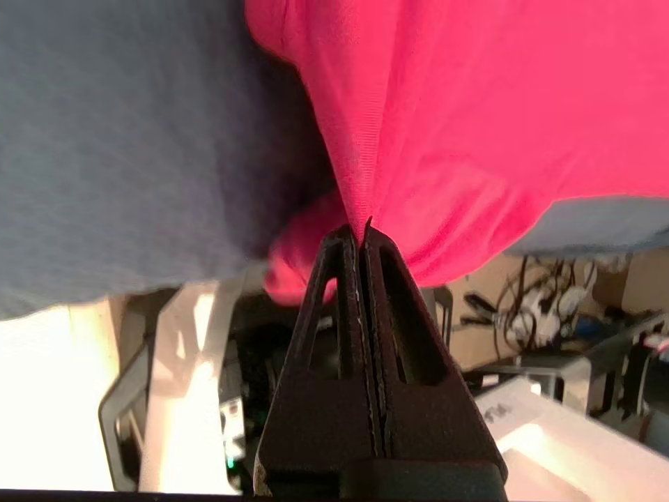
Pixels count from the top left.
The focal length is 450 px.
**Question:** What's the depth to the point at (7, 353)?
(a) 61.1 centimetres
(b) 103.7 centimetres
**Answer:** a

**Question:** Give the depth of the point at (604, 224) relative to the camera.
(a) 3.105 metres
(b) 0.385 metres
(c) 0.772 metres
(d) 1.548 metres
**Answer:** b

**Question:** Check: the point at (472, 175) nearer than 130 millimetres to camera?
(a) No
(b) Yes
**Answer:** a

